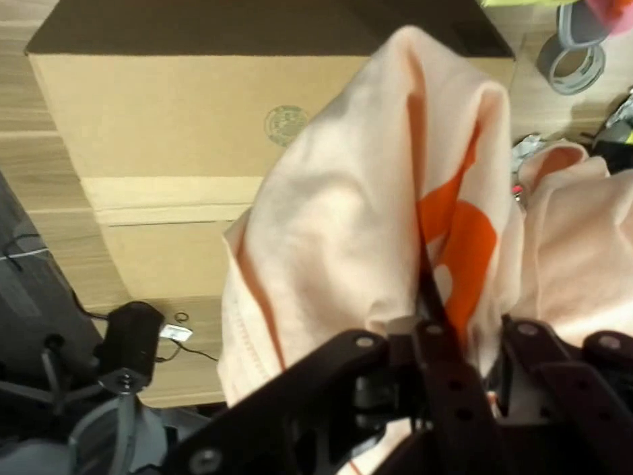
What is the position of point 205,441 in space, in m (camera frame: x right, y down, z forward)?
(-0.020, 0.036, 0.089)

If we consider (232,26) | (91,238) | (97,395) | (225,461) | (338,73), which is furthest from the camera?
(97,395)

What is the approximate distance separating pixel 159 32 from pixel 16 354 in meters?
2.57

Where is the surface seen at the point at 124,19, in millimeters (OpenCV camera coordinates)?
(-192, -220, 522)

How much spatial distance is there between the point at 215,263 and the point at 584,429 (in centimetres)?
61.6

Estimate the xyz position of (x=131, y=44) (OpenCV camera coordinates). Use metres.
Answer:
(-0.171, -0.181, 0.483)

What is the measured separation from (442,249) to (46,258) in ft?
7.42

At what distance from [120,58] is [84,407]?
268.9cm

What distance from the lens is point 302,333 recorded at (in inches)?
5.88

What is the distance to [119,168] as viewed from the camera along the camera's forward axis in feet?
1.81

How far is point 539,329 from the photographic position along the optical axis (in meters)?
0.12

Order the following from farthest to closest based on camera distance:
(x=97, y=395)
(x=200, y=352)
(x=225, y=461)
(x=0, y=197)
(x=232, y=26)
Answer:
(x=97, y=395) > (x=0, y=197) > (x=200, y=352) > (x=232, y=26) > (x=225, y=461)

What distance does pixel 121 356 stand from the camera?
3.469 feet

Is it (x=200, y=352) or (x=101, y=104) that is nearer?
(x=101, y=104)

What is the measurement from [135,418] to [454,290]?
7.160 ft

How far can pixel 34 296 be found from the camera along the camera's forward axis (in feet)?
7.46

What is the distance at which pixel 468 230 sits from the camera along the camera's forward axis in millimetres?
133

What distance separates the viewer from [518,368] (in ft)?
0.37

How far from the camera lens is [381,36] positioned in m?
0.51

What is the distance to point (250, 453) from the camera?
8.6 centimetres

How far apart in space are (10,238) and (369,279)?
2209 millimetres

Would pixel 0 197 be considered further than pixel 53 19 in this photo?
Yes

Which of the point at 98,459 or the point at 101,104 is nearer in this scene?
the point at 101,104
